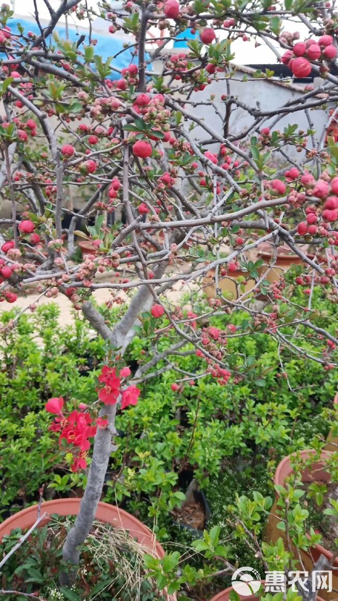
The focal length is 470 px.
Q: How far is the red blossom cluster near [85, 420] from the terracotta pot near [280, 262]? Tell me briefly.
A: Somewhere around 2063 millimetres.
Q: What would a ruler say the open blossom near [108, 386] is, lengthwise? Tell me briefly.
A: It's about 56 millimetres long.
